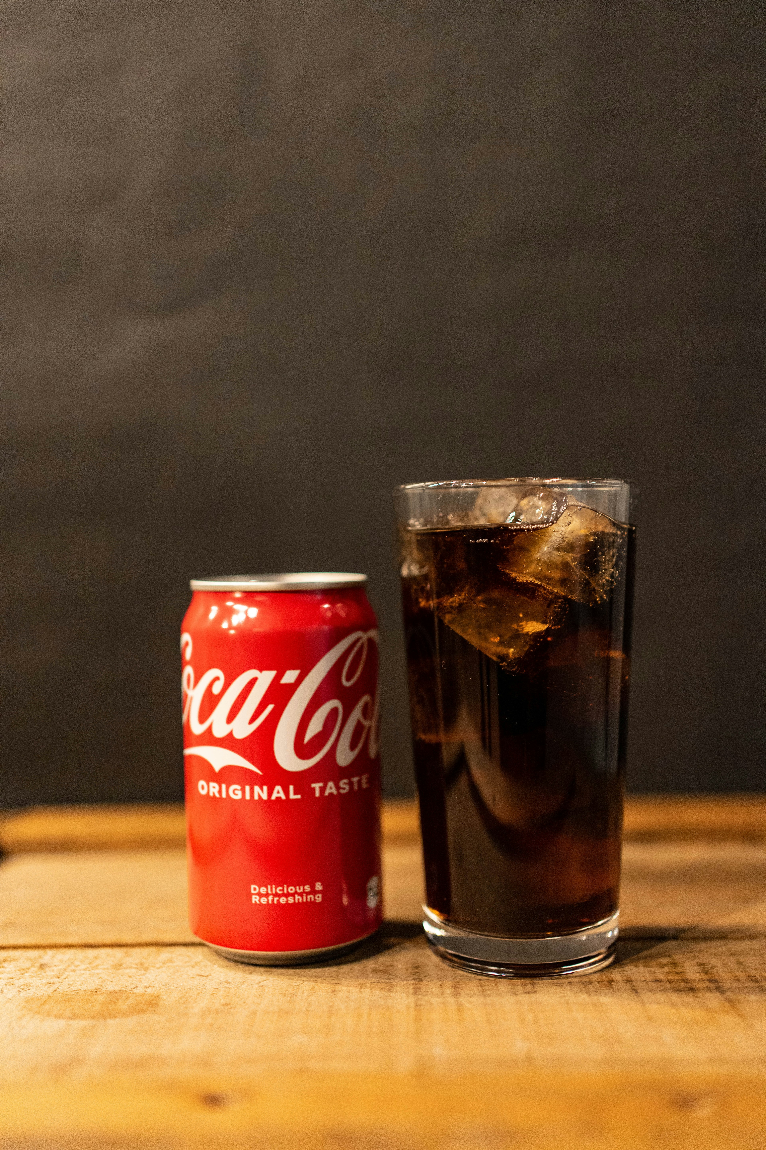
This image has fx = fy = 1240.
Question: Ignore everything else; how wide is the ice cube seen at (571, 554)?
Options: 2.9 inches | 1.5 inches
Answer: 1.5 inches

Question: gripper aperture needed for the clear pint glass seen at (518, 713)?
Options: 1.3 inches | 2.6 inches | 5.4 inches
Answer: 2.6 inches

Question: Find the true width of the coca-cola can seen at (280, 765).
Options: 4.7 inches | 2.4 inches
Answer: 2.4 inches

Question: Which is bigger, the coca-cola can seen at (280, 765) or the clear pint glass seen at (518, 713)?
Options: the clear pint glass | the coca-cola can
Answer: the clear pint glass

